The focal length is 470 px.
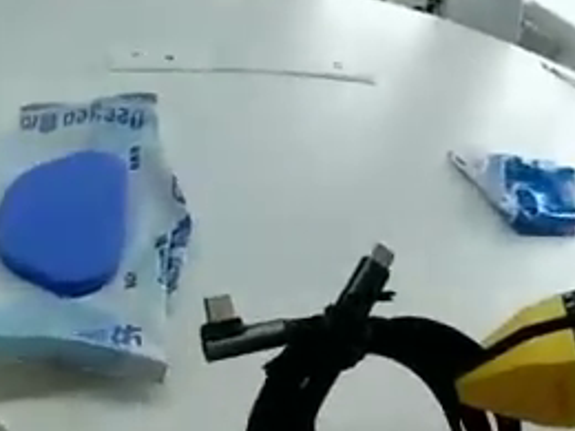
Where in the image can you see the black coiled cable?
(374, 425)

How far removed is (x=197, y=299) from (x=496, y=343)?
13.5 cm

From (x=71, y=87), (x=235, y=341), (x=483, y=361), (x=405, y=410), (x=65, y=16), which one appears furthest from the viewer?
(x=65, y=16)

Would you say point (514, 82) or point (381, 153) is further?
point (514, 82)

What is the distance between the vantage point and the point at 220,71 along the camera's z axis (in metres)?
0.443

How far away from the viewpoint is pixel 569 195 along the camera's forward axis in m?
0.407

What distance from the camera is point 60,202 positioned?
0.232 metres

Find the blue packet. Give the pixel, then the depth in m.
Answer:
[520,193], 0.370 m

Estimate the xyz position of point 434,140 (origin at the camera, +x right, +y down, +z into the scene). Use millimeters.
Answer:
(142, -78, 439)

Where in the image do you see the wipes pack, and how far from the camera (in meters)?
(74, 237), 0.216 meters

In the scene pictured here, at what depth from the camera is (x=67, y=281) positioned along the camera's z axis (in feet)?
0.637

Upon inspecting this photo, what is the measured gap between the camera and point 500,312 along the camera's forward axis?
0.868ft

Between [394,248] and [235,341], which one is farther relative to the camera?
[394,248]

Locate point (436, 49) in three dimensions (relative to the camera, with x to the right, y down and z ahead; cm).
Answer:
(27.0, -32.1, 80.4)

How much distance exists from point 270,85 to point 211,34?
0.151 metres

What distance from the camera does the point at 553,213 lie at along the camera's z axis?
0.364 meters

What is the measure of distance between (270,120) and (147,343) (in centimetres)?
24.4

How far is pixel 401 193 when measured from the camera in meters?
0.339

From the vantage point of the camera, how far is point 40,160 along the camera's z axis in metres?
0.258

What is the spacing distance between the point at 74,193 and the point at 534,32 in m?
2.567
